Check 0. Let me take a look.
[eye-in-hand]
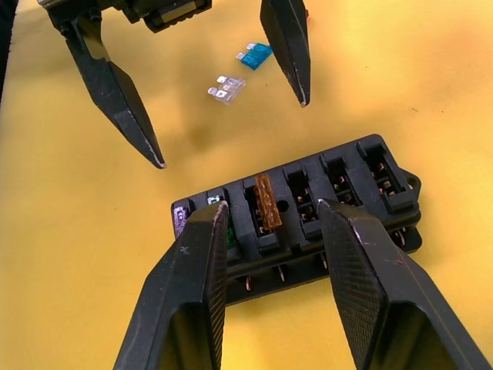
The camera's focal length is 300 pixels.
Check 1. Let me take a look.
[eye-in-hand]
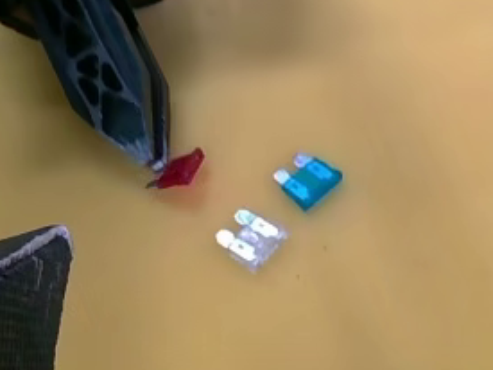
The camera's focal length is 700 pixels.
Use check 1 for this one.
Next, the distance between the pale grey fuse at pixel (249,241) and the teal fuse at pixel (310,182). 2.9 cm
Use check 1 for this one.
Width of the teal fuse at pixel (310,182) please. 1.5 cm
